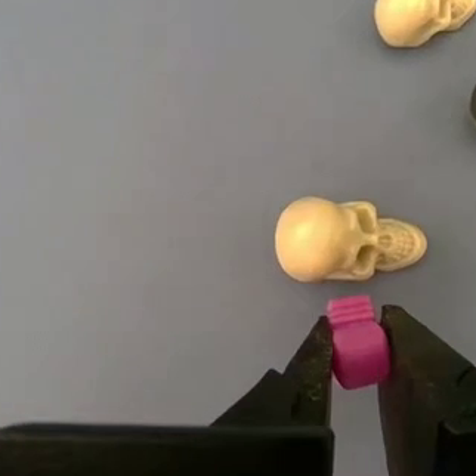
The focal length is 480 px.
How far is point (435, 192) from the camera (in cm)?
11.7
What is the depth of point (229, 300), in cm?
12.4
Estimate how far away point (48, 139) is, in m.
0.13
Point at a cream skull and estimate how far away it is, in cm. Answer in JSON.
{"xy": [339, 243], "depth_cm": 10.2}
